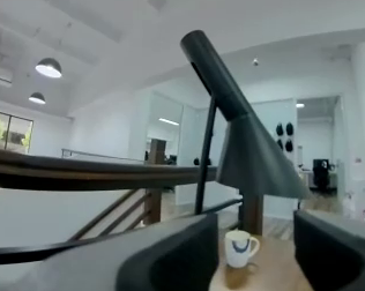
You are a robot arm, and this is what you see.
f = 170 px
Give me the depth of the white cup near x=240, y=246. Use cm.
Close to 46.9 cm.
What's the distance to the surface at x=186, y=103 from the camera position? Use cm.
Depth: 445.0 cm.
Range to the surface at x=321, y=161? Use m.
Approximately 4.433 m.
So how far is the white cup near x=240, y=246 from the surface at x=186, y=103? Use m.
roughly 4.210 m
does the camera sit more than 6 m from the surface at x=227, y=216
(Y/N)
N
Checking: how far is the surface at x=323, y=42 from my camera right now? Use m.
About 1.082 m from the camera.
